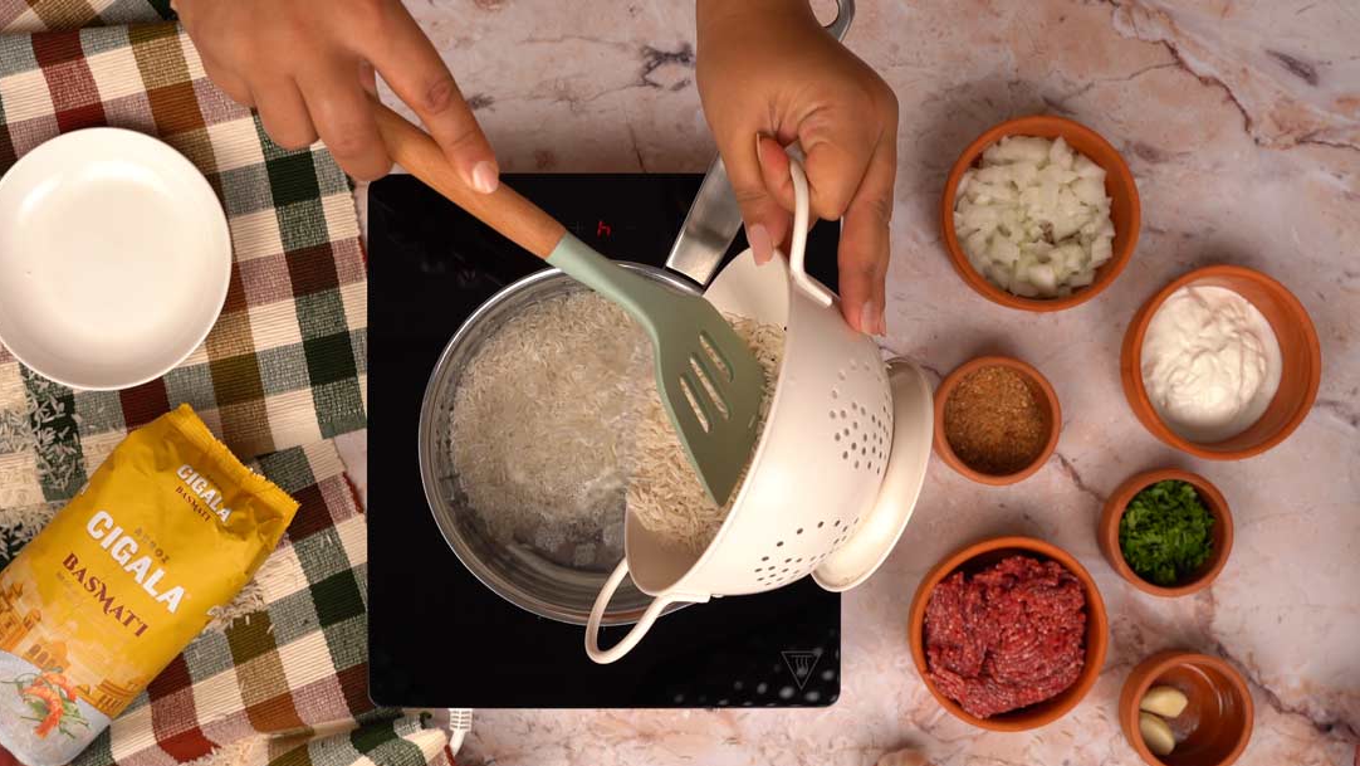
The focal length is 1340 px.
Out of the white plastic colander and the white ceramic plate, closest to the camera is the white plastic colander.
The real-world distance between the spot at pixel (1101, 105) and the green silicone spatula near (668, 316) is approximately 16 in.
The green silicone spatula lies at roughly 25 in from the camera.
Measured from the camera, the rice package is 32 in away.
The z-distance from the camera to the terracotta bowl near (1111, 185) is 33 in.
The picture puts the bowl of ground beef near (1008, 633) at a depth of 31 in.
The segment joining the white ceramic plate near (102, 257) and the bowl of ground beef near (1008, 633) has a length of 24 in.
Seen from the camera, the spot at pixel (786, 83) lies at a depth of 27 in.
